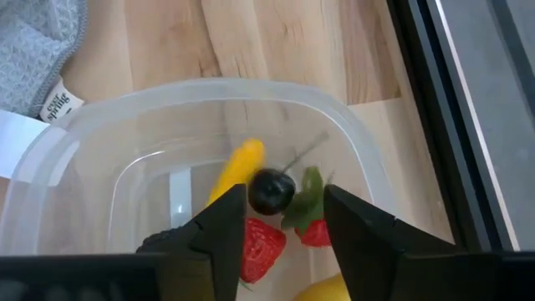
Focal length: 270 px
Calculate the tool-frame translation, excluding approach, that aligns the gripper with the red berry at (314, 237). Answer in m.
The sideways and vertical offset from the gripper's axis to the red berry at (314, 237) is 0.015 metres to the right and 0.036 metres down.
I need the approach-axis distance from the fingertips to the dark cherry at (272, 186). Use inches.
1.1 inches from the fingertips.
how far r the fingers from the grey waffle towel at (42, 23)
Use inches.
7.4 inches, roughly.
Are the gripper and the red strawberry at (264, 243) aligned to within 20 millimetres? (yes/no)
No.
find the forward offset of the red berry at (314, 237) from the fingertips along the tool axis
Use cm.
It's 1.9 centimetres.
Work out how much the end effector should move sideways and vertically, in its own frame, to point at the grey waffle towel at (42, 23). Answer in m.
Go 0.151 metres to the left and 0.070 metres up.
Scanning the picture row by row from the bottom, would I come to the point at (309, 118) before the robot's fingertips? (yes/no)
No.
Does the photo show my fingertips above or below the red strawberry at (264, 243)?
In the photo, the fingertips are above the red strawberry at (264, 243).
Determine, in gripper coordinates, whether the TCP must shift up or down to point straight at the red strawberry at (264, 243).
In gripper coordinates, pointing straight at the red strawberry at (264, 243) requires the gripper to move down.
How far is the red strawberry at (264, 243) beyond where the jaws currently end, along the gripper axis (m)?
The red strawberry at (264, 243): 0.012 metres.
